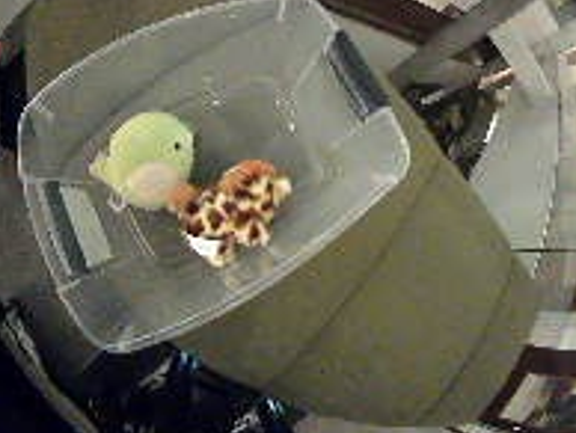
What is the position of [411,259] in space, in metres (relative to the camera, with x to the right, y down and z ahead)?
(0.277, 0.119, 0.491)

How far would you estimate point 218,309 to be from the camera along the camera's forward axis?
229mm

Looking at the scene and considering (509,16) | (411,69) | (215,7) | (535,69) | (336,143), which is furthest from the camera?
(411,69)

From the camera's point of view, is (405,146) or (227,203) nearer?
(405,146)

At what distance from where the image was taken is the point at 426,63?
3.52 metres

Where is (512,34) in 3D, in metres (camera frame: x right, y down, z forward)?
(4.202, -3.091, 1.734)

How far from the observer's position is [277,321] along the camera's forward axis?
43.7 cm

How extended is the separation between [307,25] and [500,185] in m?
3.86

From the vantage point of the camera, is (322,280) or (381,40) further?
(381,40)

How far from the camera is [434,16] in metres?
2.78

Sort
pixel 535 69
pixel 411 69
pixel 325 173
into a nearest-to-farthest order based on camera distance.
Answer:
pixel 325 173
pixel 535 69
pixel 411 69

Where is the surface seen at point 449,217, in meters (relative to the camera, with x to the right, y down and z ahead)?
(0.429, 0.036, 0.520)

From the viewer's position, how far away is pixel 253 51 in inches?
12.32

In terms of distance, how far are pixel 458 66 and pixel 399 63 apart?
170.2 centimetres

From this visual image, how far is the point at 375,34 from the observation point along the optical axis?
10.606 feet

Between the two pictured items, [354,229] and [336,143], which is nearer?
[336,143]

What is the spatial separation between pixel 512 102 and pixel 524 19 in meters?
2.10

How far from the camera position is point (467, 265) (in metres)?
0.54

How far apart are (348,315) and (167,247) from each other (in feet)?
1.18

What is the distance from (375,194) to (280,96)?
28.8 cm

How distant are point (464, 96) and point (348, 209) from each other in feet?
23.51

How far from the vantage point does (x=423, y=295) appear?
1.640 ft

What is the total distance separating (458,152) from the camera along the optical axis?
4225mm
